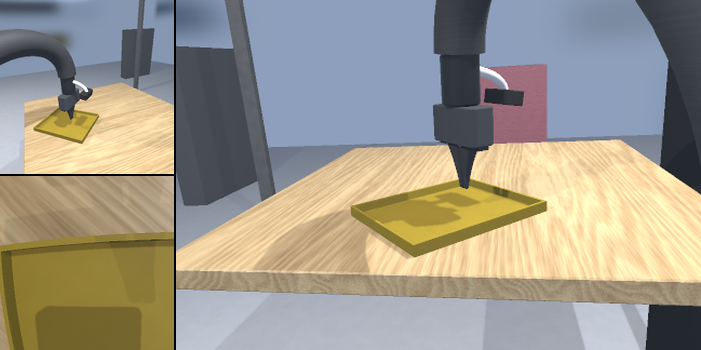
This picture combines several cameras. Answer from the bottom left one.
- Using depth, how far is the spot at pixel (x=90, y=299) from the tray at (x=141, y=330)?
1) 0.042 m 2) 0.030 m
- 1
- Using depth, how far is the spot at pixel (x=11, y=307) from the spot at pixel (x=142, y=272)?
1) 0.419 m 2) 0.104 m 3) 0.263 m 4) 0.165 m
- 2
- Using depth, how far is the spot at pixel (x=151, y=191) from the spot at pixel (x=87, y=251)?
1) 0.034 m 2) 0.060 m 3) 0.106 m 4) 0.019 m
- 2
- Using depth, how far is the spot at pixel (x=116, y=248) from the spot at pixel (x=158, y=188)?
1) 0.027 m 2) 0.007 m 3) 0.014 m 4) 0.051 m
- 4
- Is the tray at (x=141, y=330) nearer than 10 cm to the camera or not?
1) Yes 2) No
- 2
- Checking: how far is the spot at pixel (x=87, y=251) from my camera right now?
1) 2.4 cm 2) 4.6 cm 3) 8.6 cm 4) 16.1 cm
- 4
